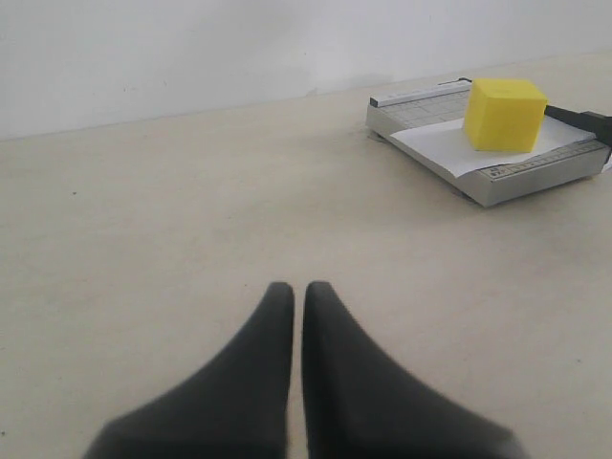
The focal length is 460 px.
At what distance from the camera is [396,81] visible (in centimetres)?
79.3

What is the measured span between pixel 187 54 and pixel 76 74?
0.14m

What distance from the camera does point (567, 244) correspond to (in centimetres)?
43.3

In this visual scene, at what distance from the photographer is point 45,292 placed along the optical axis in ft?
1.22

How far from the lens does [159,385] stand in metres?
0.30

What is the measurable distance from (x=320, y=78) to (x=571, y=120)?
353 millimetres

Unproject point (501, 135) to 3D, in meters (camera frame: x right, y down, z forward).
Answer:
(0.215, -0.078, 0.492)

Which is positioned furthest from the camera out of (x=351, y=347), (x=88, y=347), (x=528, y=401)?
(x=88, y=347)

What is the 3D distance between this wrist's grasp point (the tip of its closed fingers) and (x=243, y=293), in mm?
258

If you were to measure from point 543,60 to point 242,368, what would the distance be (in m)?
0.99

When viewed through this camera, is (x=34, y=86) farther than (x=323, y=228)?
Yes

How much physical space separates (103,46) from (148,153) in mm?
146

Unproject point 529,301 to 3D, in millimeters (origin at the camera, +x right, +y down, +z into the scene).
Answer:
(183, 74, 370)

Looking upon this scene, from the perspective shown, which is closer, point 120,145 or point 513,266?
point 513,266

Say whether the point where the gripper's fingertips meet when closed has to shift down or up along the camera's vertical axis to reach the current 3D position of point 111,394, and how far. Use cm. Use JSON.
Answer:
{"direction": "down", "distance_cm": 9.0}

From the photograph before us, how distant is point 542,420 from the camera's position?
28.6 cm

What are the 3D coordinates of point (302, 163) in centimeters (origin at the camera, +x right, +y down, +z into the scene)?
(0.4, -5.4, 55.1)

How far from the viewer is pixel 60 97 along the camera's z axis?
58.8 centimetres

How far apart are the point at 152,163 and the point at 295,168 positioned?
16.9cm

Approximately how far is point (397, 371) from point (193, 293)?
12.41 inches

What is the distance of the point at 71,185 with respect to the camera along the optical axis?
1.654ft

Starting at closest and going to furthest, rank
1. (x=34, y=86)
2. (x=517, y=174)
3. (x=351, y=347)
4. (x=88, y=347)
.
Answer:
(x=351, y=347), (x=88, y=347), (x=517, y=174), (x=34, y=86)

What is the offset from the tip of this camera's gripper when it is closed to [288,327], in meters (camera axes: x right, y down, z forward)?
(-0.002, -0.005, -0.031)

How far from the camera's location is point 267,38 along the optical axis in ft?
2.16

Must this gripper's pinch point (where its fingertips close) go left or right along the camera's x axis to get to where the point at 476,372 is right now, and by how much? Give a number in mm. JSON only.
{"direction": "right", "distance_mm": 120}

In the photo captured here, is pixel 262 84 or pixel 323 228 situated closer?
pixel 323 228

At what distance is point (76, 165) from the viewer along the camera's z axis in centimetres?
53.8
